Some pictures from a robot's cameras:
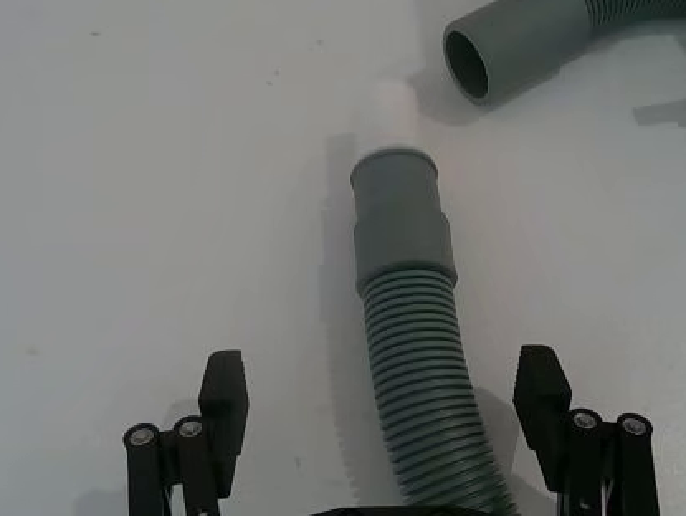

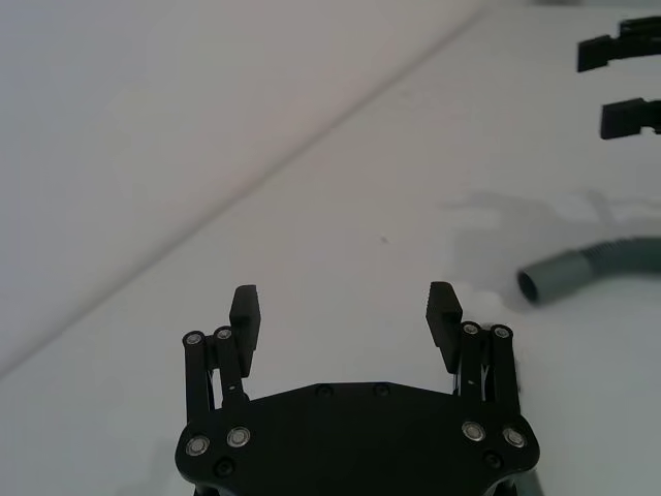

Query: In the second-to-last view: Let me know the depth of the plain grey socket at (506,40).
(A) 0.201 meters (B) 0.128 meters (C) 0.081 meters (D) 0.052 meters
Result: A
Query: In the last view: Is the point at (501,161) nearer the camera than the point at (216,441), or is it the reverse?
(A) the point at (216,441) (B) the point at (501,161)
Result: A
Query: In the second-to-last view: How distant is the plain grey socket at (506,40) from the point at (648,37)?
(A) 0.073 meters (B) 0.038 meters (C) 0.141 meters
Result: A
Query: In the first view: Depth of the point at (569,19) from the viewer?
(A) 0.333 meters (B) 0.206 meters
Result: B
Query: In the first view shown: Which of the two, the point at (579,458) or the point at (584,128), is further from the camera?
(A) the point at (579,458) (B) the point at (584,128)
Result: B
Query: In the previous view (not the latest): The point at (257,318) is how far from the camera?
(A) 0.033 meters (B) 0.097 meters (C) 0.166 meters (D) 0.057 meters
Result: C
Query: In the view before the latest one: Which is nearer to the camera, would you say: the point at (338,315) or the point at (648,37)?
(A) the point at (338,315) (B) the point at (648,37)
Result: A
